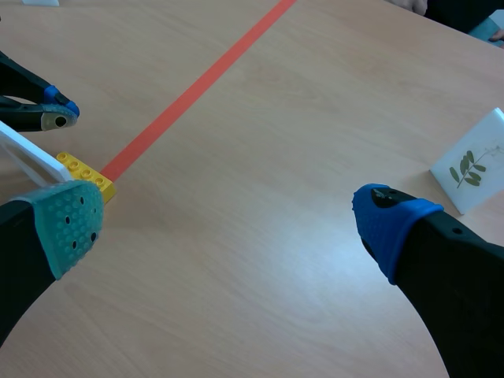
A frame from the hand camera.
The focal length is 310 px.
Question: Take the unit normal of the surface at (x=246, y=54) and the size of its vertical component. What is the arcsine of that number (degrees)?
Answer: About 90°.

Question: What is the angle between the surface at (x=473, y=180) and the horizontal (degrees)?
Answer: About 84°.

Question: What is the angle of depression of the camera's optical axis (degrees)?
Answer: About 62°.

